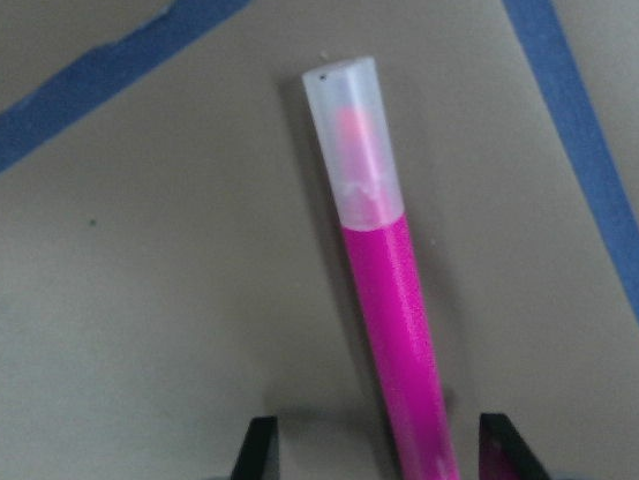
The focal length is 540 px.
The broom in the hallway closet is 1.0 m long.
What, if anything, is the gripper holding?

The gripper does not appear to be holding anything, as its fingers are open on either side of the pink stick.

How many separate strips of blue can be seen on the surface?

Two strips

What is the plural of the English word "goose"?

Geese

the pink pen at pixel <391, 306> further than 5 centimetres from cam
Answer in JSON.

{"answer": true}

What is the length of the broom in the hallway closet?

The broom in the hallway closet is 1.0 m long.

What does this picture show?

A bright marker-like stick with a translucent cap lies on a plain grayish surface marked with strips of blue tape, with dark gripper fingertips at the bottom edge.

